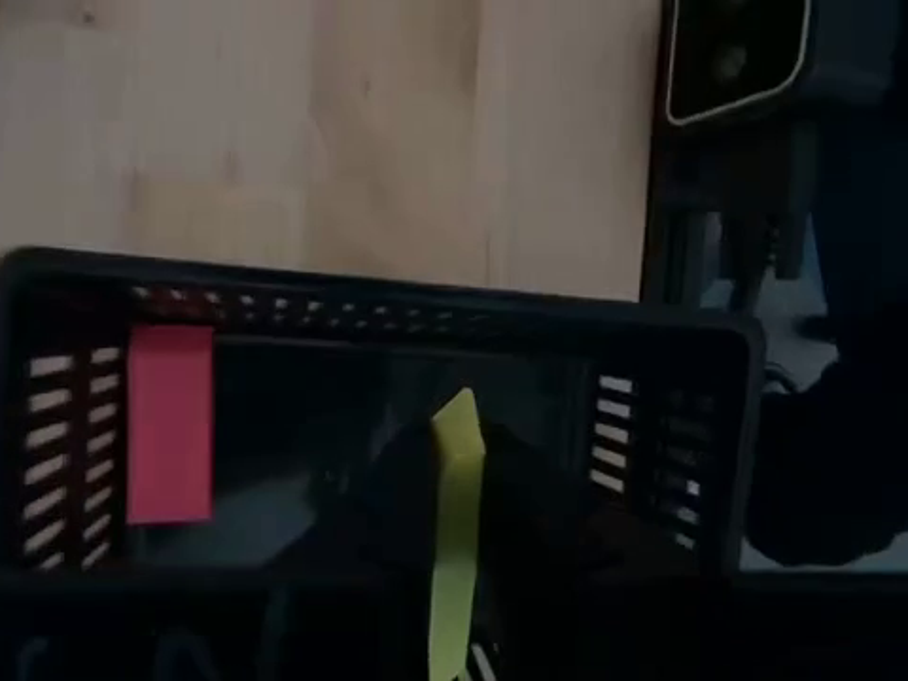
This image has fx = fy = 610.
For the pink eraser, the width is 1.9 centimeters.
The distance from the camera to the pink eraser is 14.6 centimeters.
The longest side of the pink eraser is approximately 4.7 centimeters.
